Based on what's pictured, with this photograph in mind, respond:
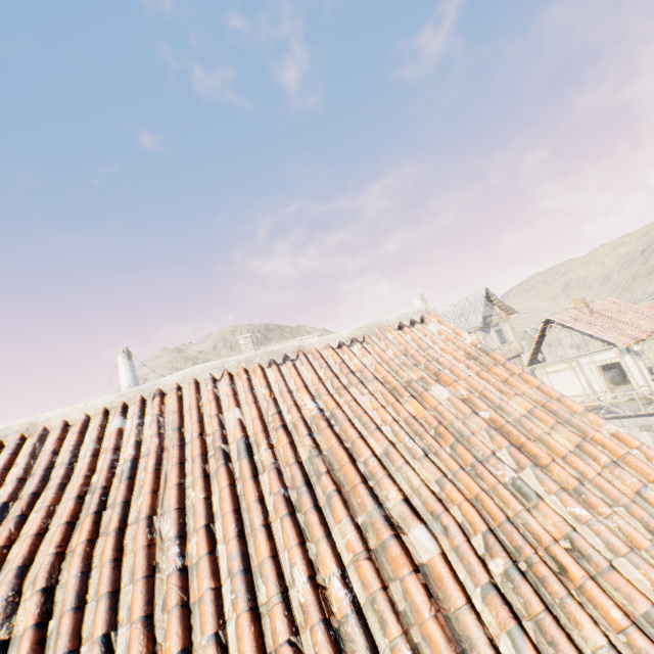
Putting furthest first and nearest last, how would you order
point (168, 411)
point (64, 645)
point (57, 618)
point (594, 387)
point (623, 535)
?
point (594, 387) > point (168, 411) > point (623, 535) > point (57, 618) > point (64, 645)

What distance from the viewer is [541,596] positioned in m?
1.88

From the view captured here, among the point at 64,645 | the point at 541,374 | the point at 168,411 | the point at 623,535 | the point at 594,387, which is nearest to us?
the point at 64,645

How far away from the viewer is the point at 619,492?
2330 millimetres

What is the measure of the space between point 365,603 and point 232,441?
1.67 m

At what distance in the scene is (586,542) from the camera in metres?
2.05

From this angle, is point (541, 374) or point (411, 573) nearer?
point (411, 573)

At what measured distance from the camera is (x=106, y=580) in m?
2.08

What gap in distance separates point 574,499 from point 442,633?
1.33m

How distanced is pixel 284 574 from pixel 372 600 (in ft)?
1.83

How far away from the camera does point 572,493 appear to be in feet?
7.89

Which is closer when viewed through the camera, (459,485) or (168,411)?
(459,485)

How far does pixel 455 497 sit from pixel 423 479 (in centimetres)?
26

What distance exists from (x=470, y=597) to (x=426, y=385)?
6.11 ft

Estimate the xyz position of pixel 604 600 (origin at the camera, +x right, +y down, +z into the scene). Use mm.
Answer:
(1528, 1505, 1801)

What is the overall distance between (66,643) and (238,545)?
0.98 metres

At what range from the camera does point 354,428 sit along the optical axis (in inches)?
119

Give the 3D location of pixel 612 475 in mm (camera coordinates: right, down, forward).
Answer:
(2156, 1123, 2469)

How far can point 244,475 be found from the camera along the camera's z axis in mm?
2676

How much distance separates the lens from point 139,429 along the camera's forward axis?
3223 millimetres

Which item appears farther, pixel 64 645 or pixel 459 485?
pixel 459 485

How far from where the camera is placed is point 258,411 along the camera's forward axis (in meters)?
3.30

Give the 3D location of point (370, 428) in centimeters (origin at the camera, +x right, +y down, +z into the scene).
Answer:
(40, 93, 301)
